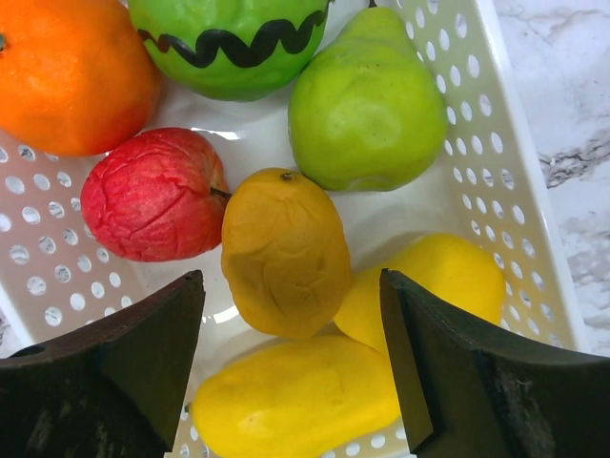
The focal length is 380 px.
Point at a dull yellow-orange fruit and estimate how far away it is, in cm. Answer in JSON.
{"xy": [287, 269], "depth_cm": 15.7}
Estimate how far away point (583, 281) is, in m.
0.225
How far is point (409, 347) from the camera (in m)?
0.108
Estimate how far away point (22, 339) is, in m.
0.148
